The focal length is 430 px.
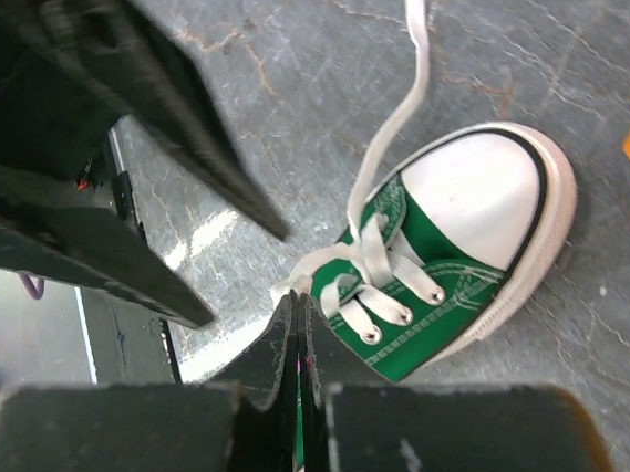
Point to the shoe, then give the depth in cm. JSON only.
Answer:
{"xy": [452, 269], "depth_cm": 19.0}

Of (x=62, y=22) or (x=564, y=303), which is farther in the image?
(x=564, y=303)

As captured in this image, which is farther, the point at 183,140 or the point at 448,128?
the point at 448,128

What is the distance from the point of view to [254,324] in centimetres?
31.4

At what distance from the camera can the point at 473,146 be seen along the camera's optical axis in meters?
0.20

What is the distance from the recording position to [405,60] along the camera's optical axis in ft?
0.86

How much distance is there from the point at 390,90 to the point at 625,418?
20.6cm

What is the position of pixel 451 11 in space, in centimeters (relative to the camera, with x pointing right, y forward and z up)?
(7.7, 24.9, 12.7)

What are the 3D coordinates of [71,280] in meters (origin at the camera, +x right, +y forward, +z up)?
(-0.073, 0.127, -0.013)

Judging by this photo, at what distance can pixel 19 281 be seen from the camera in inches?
21.90

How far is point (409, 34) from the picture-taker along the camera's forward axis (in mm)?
263

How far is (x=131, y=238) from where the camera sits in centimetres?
16.0

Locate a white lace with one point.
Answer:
[291, 290]

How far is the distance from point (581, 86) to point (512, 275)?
10.0cm

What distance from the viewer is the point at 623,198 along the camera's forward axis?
19.4 centimetres

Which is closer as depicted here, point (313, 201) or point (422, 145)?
point (422, 145)

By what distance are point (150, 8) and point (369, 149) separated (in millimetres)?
310

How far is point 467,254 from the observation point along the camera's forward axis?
188 mm

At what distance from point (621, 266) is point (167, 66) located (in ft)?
0.66
